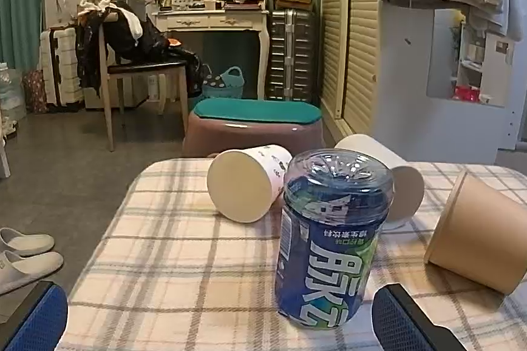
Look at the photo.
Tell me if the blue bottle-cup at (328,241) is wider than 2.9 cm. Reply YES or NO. YES
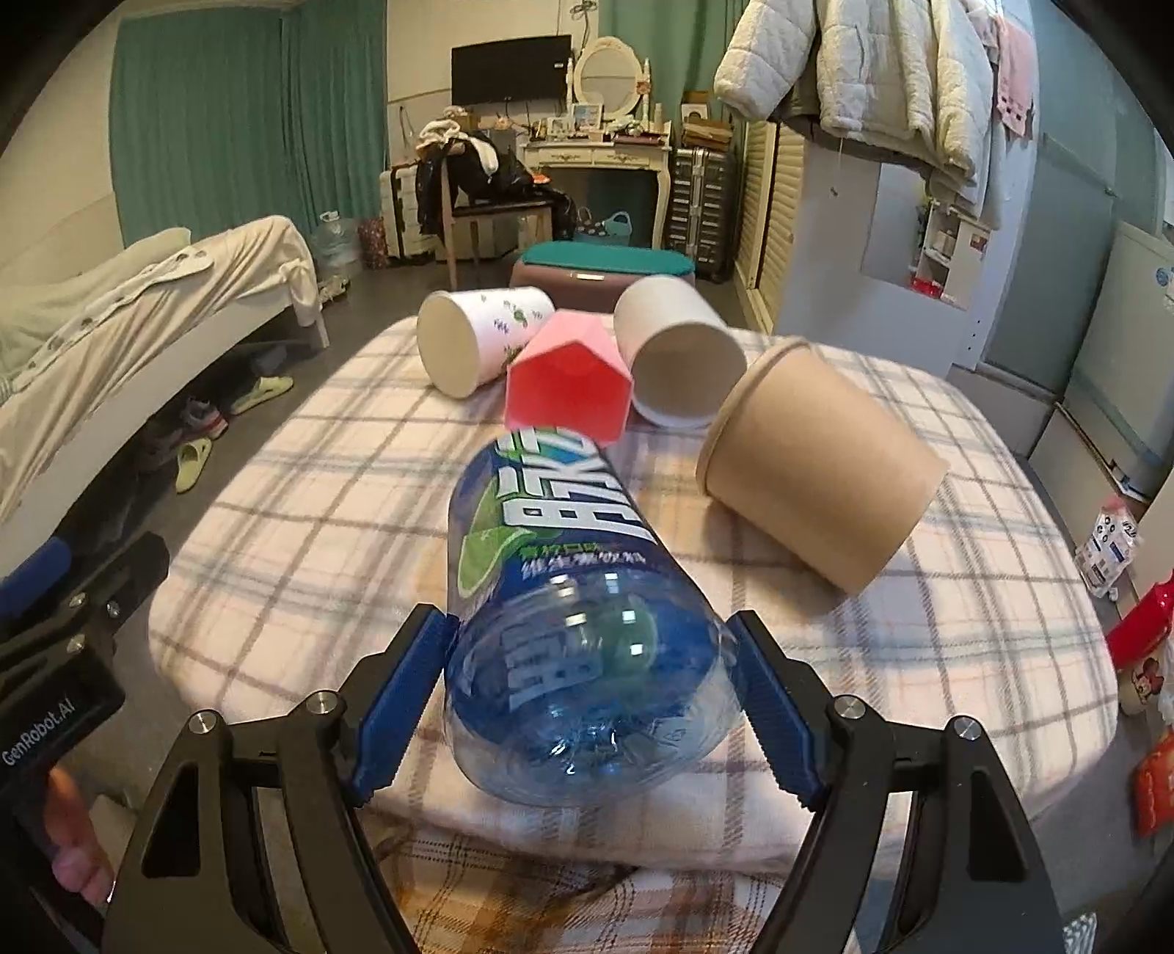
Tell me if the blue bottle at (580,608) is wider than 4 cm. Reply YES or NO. YES
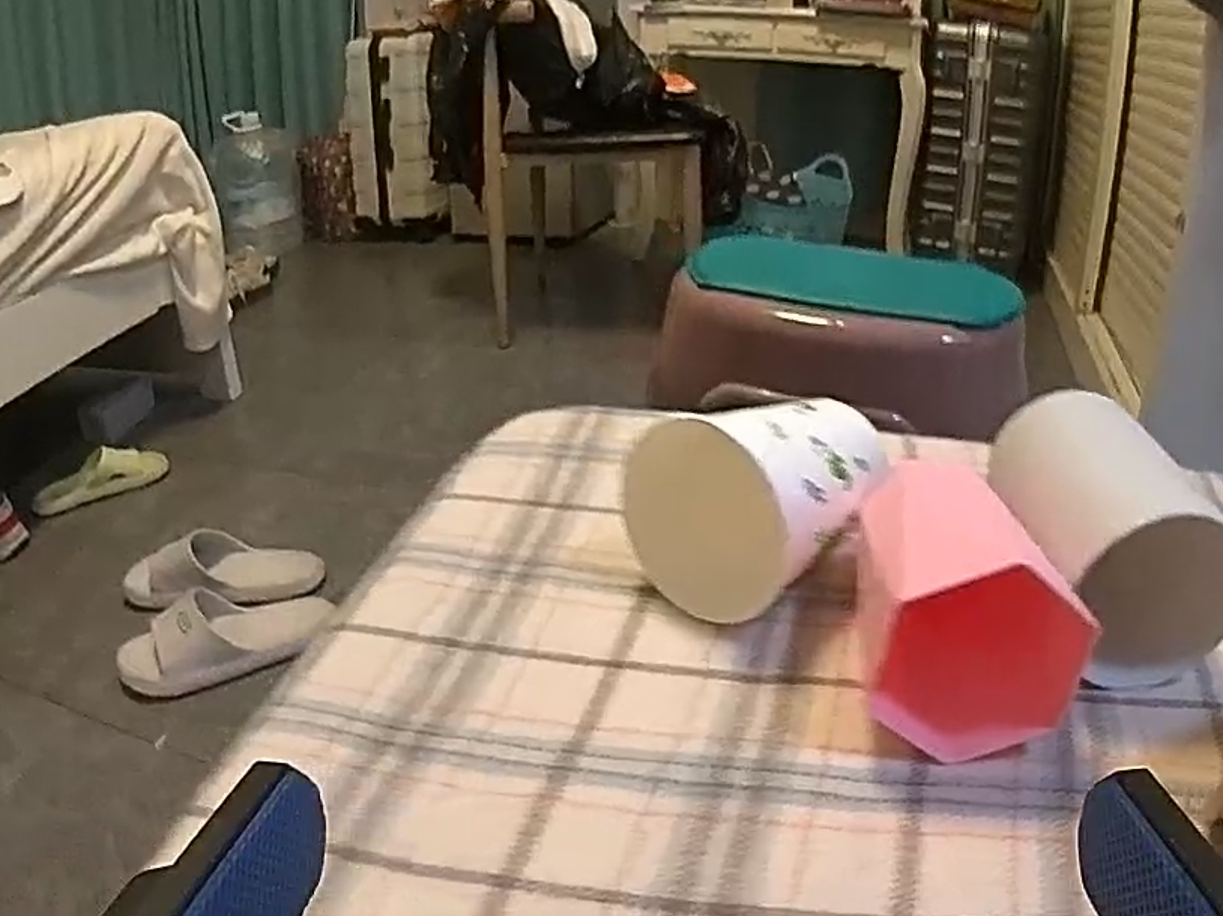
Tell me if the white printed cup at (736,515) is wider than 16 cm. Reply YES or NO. NO
